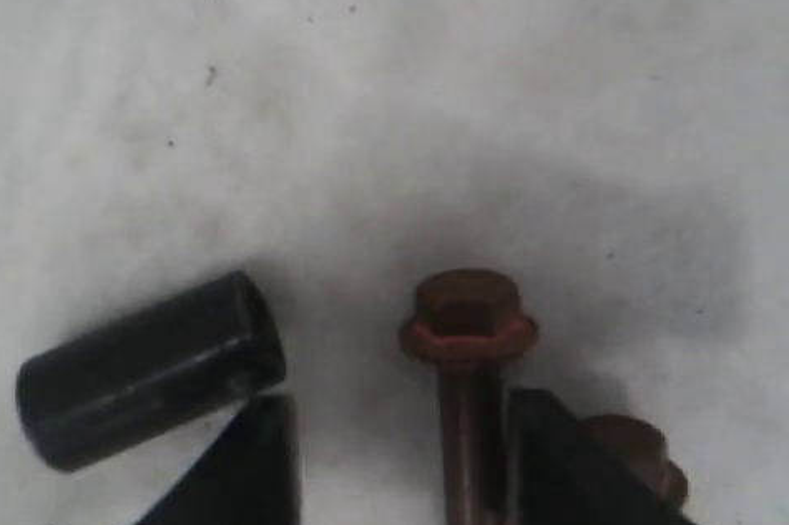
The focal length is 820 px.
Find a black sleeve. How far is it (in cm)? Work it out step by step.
Location: (150, 371)
Endpoints: (22, 426), (272, 320)
Size in pixels = sqrt((272 - 22)^2 + (426 - 320)^2) = 272 px
True size: about 3.5 cm
Distance from the camera = focal length * true size / size in pixels = 820 * 3.5 / 272 = 10.6 cm
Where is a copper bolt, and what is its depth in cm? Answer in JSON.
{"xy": [469, 424], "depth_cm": 11.8}
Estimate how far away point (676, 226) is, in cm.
13.1
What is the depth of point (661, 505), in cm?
8.4
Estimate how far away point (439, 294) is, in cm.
11.7
